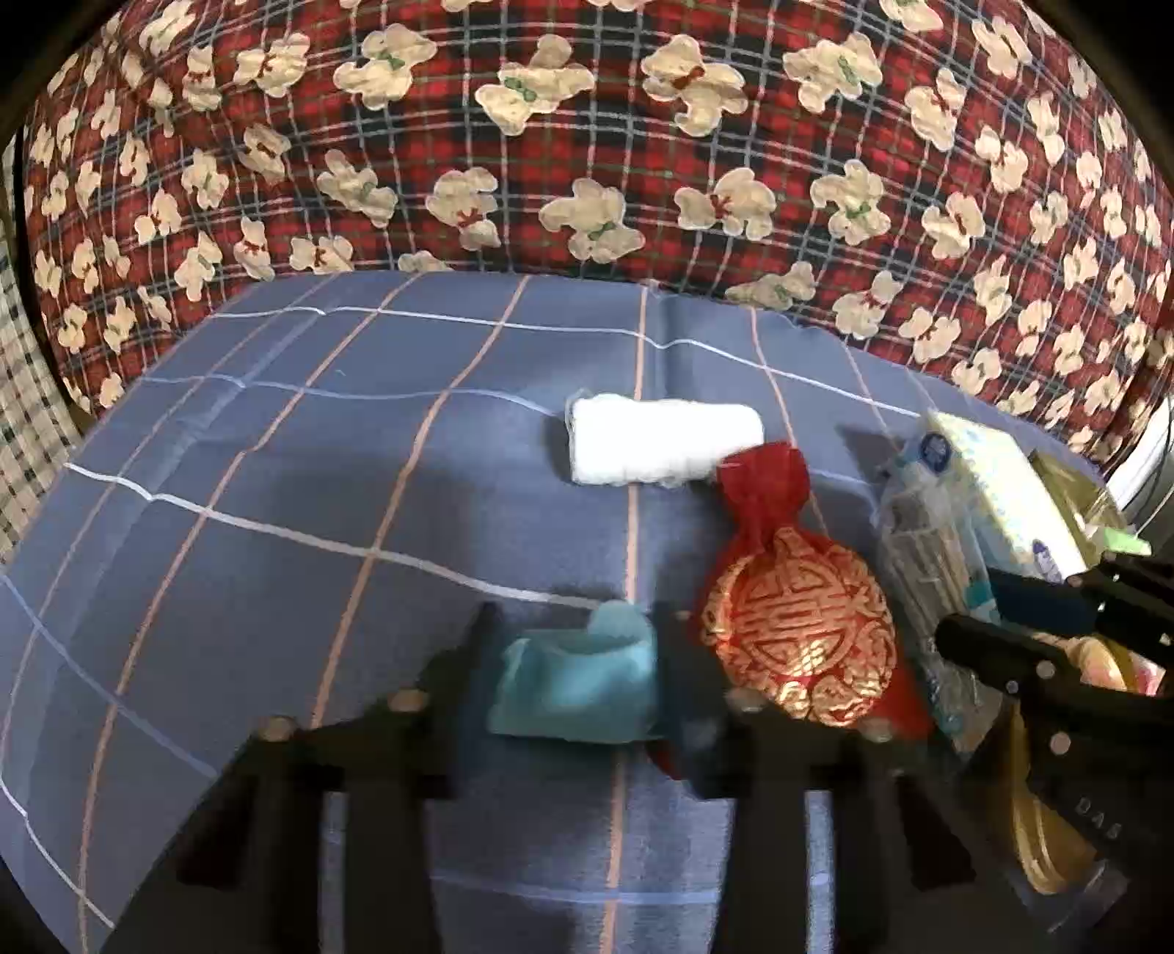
**Question:** Hey, in this wrist-cam shot, is the rolled white towel @ (665, 441) down or up from the folded teal cloth @ (580, 679)?
**Answer:** Up

**Question:** Given a 8 cm finger opening, is the rolled white towel @ (665, 441) too wide? True or false?
**Answer:** False

**Question:** Judging by depth from the camera, is the rolled white towel @ (665, 441) closer or farther than the folded teal cloth @ (580, 679)?
**Answer:** Farther

